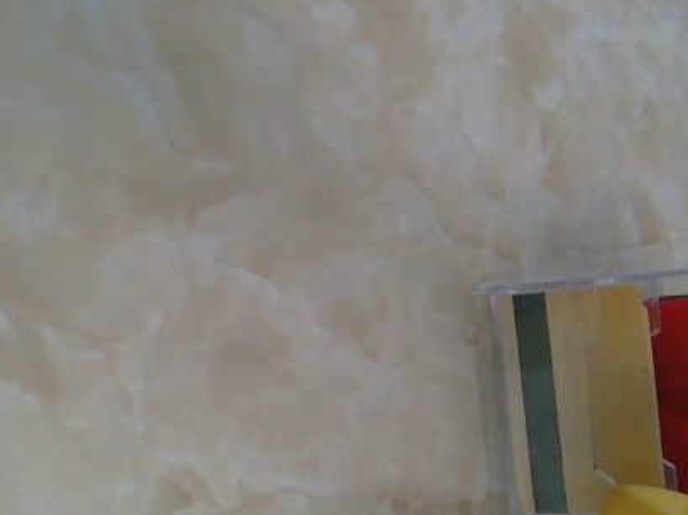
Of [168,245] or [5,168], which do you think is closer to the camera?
[5,168]

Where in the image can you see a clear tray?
(492, 406)

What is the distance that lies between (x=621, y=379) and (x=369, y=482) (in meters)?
0.111

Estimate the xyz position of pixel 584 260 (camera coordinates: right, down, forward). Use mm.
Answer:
(119, 2, 350)

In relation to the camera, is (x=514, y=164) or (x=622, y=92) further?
(x=622, y=92)

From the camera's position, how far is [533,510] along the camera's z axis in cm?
28.7

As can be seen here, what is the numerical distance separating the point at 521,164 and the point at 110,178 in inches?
7.89

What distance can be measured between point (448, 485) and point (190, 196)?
159mm

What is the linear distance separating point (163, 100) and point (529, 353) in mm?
181

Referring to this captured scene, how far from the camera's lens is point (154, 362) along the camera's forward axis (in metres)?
0.201

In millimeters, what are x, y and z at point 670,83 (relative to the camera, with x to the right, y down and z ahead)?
(192, -103, 422)

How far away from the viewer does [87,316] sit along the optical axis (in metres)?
0.189

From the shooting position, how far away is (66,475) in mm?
181

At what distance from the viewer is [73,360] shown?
185mm

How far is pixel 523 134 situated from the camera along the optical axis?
0.328m

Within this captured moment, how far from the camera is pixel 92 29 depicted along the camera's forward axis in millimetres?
198

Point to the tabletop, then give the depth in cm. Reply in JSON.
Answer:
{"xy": [66, 168], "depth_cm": 18.9}

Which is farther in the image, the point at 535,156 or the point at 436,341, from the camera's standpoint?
the point at 535,156

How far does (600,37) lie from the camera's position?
0.378 meters
